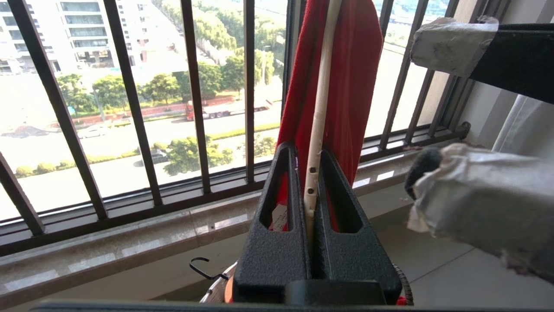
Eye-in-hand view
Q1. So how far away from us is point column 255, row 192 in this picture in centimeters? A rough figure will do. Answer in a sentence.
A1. It's 92 cm away.

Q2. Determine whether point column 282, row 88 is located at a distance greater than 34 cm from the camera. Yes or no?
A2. yes

